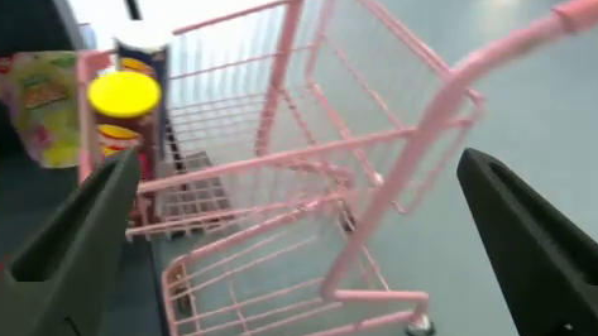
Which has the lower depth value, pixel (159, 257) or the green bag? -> green bag
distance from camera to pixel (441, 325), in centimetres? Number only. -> 118.2
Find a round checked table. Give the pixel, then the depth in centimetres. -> not in this picture
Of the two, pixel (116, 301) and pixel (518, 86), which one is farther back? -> pixel (518, 86)
